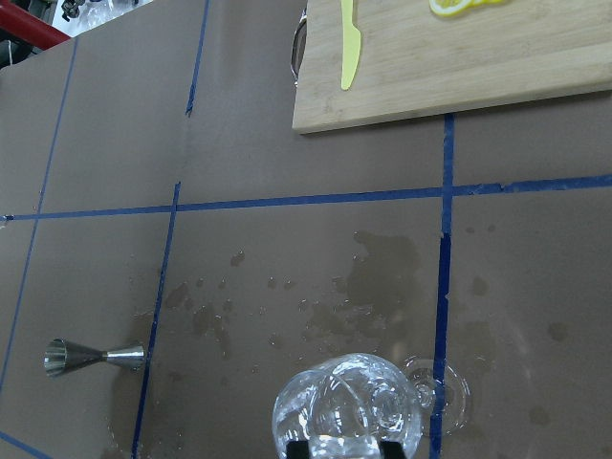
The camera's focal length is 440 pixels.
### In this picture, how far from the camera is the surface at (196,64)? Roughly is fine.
The camera sees the surface at (196,64) at a depth of 699 millimetres.

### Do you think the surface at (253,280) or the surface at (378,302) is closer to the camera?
Between the surface at (253,280) and the surface at (378,302), the one more in the foreground is the surface at (378,302).

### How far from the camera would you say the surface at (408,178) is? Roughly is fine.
The range from the camera to the surface at (408,178) is 462 millimetres.

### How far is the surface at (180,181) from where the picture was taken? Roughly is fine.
From the viewpoint of this photo, the surface at (180,181) is 660 millimetres away.

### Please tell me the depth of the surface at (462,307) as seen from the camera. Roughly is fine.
The distance between the lens and the surface at (462,307) is 406 millimetres.

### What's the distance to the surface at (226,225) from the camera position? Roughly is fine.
The camera's distance to the surface at (226,225) comes out to 589 millimetres.

